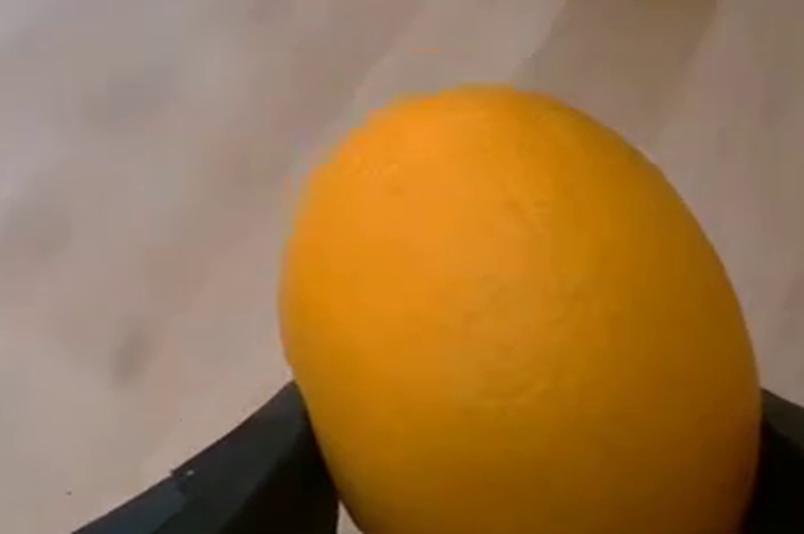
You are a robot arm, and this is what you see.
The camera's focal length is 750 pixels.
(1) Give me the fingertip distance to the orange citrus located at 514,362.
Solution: 41 millimetres
